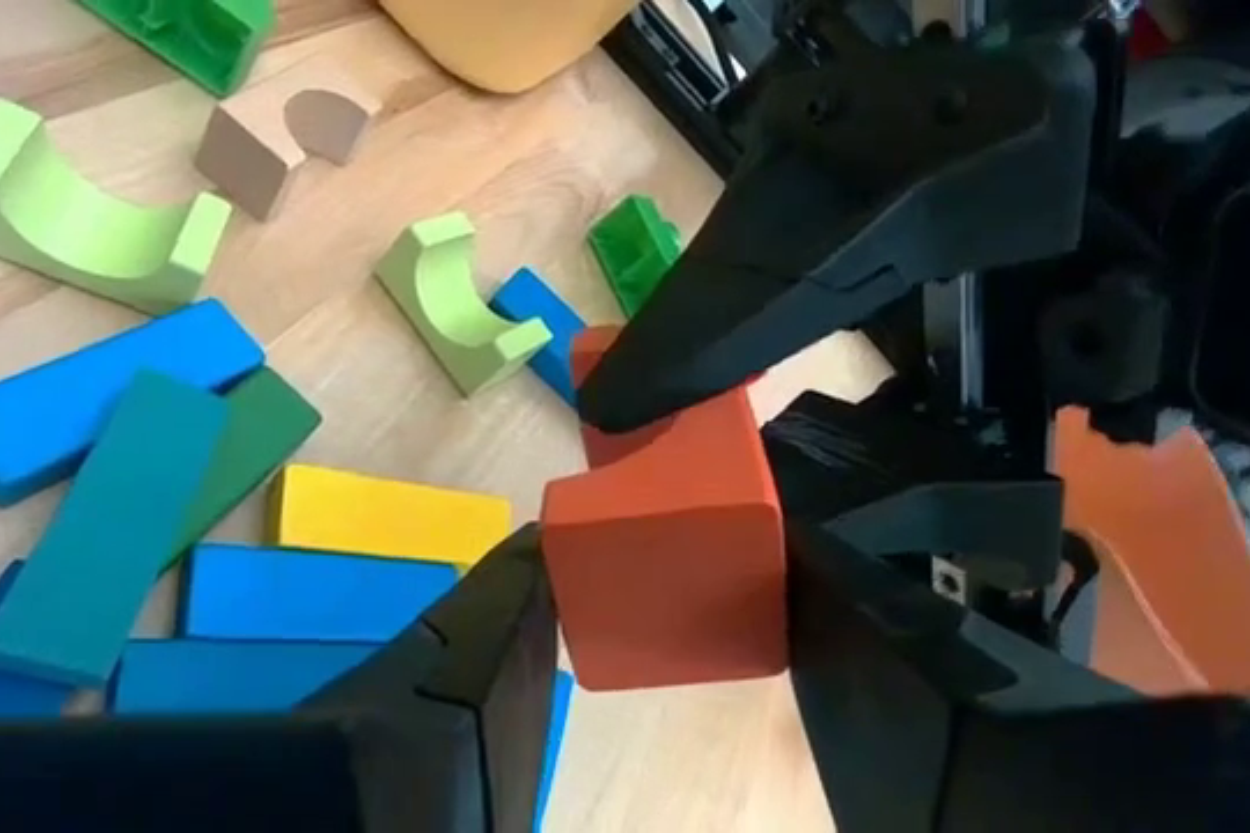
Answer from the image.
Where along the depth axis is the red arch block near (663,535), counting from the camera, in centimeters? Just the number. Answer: 9
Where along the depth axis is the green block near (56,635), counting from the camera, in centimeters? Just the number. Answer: 15
